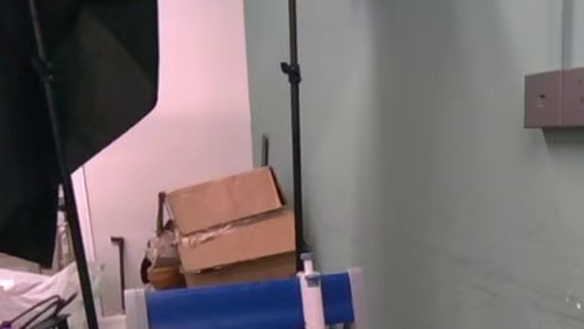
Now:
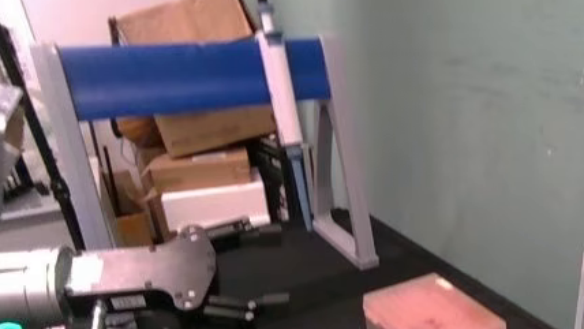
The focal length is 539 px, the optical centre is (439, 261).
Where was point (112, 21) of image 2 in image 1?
[162, 194]
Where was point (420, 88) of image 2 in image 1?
[429, 276]
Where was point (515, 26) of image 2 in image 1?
[511, 244]
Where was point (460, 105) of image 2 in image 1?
[463, 298]
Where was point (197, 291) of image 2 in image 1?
out of view
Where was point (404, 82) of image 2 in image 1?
[414, 269]
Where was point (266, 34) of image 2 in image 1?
[307, 277]
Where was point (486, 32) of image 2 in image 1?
[487, 243]
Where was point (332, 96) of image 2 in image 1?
[355, 319]
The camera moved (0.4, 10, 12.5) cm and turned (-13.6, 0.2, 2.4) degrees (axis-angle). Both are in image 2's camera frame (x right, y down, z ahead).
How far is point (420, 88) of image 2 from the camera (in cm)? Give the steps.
Same point in image 1: (429, 276)
Lens distortion: small
Without the rotation = (429, 276) rotated by (13.6, -0.2, -2.4) degrees = (425, 147)
Parallax in y = 147 - 88 = 59 px
Pixels from centre = 147 - 261 = -114 px
Depth = (focal length * move down - pixels from centre * move ahead) / parallax = (539 * 10 - (-114) * 12.5) / 59 = (5390 - (-1425)) / 59 = 6815 / 59 = 115.5 cm
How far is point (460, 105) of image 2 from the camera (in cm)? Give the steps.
Same point in image 1: (463, 298)
Lens distortion: small
Without the rotation = (463, 298) rotated by (13.6, -0.2, -2.4) degrees = (460, 168)
Parallax in y = 168 - 105 = 63 px
Pixels from centre = 168 - 261 = -93 px
Depth = (focal length * move down - pixels from centre * move ahead) / parallax = (539 * 10 - (-93) * 12.5) / 63 = (5390 - (-1162.5)) / 63 = 6552.5 / 63 = 104.0 cm
